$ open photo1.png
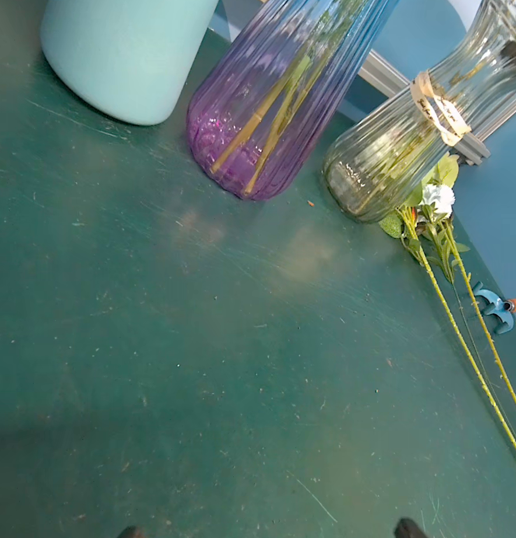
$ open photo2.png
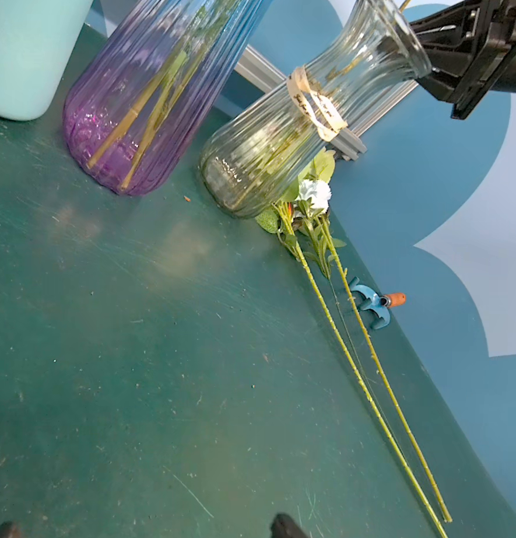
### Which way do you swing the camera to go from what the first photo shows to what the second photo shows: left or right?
right

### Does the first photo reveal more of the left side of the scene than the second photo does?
yes

